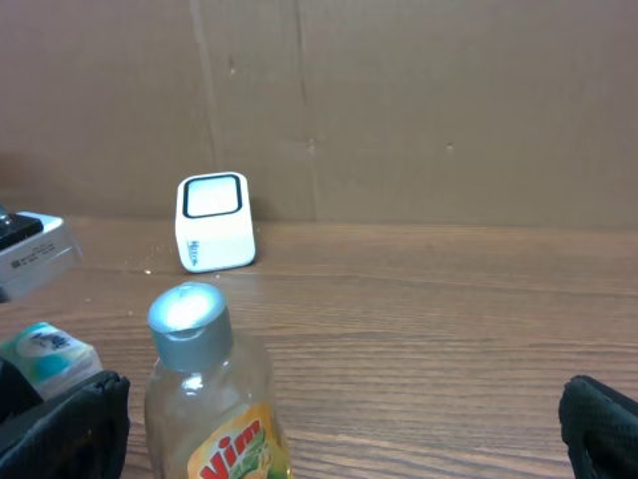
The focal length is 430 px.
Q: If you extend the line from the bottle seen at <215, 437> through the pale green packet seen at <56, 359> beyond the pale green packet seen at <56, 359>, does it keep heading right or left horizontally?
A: left
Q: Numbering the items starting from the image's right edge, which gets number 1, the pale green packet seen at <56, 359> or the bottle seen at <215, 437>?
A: the bottle
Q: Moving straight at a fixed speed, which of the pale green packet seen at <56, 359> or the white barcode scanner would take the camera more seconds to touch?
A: the white barcode scanner
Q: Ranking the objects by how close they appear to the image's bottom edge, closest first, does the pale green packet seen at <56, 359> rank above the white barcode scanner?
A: yes
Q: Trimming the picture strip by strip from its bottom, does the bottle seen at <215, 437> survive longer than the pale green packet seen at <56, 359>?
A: no
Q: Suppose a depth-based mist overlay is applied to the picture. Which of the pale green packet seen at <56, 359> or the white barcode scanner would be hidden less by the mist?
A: the pale green packet
